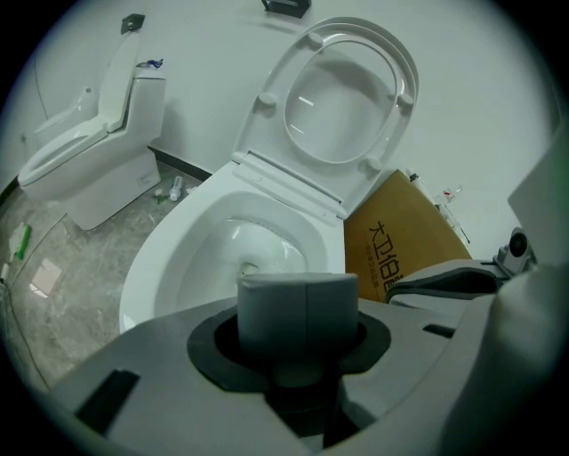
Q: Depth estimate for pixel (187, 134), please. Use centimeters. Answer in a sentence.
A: The camera is 60.5 cm from pixel (187, 134).
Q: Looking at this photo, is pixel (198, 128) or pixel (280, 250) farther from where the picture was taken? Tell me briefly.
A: Pixel (198, 128), by depth.
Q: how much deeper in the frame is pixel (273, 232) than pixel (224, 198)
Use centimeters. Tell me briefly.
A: 15.2 cm, approximately.
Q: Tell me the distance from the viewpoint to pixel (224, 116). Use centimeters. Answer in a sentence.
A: I'd say 52.3 cm.
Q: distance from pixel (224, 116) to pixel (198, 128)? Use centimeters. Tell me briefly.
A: About 19.1 cm apart.
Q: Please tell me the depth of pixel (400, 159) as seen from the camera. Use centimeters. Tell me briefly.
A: 48.8 cm from the camera.
